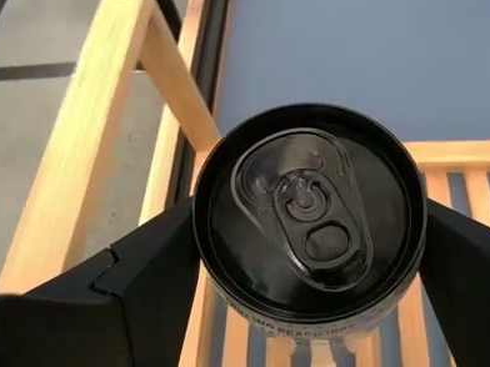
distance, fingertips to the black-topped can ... 0.7 inches
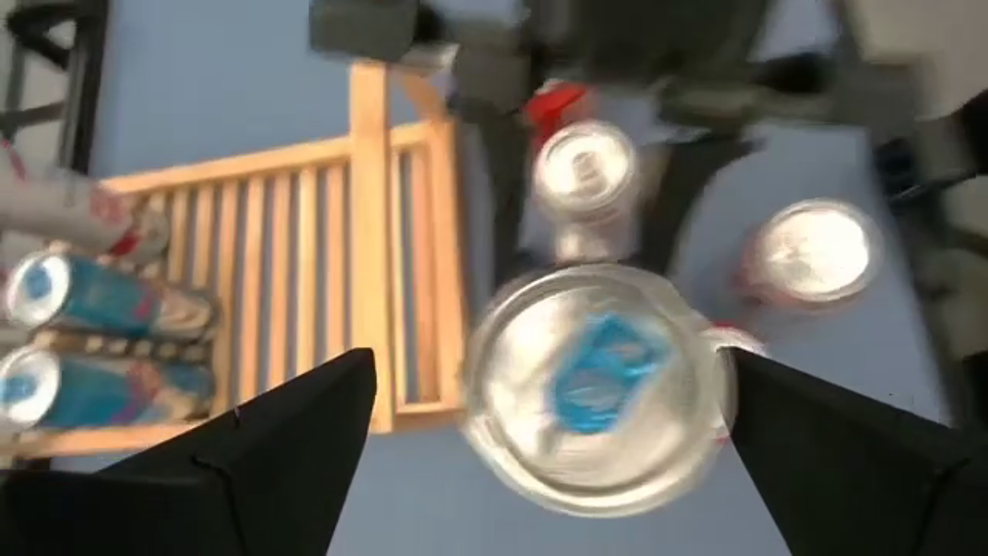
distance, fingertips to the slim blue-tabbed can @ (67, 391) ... 13.4 inches
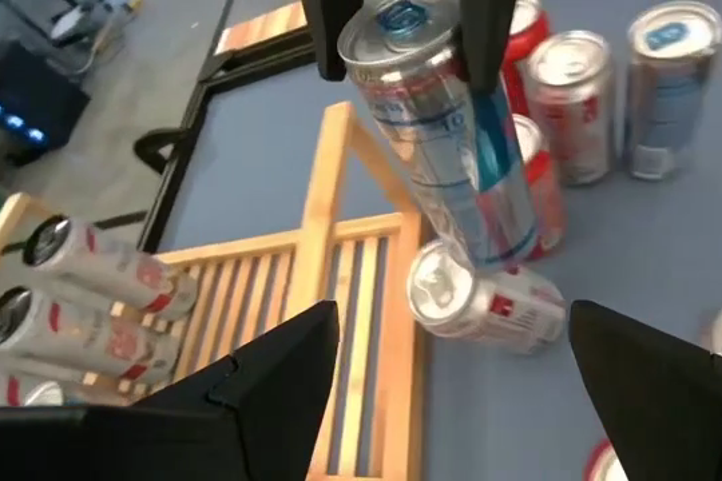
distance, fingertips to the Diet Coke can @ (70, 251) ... 16.7 inches
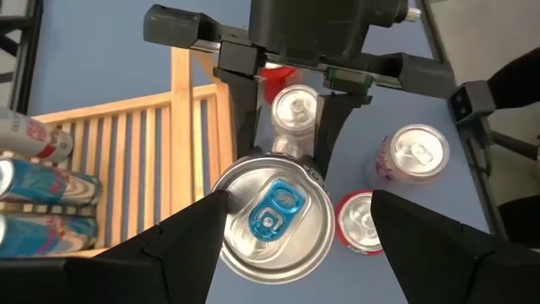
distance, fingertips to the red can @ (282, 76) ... 10.6 inches
